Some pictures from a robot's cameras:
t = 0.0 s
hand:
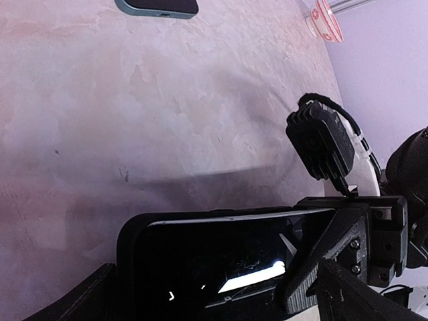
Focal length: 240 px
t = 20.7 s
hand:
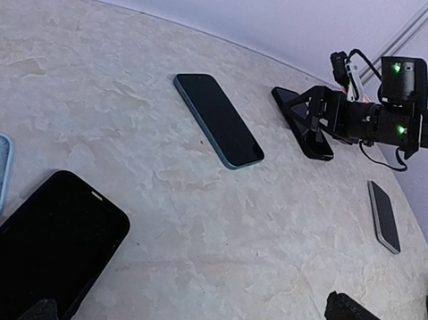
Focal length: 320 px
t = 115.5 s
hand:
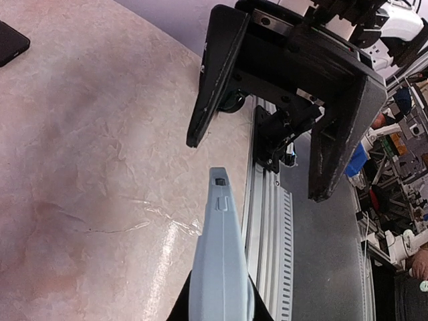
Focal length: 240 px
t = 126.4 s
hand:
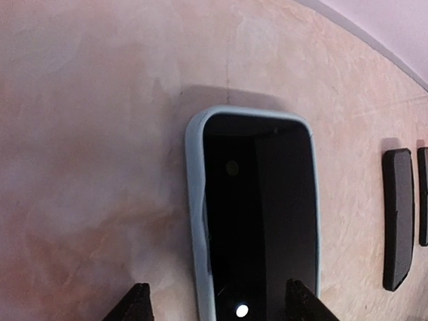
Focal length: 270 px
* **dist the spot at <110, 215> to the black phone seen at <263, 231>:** 3 inches.
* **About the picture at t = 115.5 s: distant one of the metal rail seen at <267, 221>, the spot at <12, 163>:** The metal rail seen at <267, 221>.
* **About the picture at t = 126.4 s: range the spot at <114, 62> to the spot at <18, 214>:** 3 inches.
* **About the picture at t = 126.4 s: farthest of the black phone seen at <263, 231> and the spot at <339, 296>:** The spot at <339, 296>.
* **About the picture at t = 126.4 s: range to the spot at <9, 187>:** 3 inches.
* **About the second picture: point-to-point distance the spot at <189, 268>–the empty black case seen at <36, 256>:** 5 inches.
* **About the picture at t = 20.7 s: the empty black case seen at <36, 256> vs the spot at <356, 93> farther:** The spot at <356, 93>.
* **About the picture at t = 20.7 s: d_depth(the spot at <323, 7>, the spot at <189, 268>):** 14 inches.
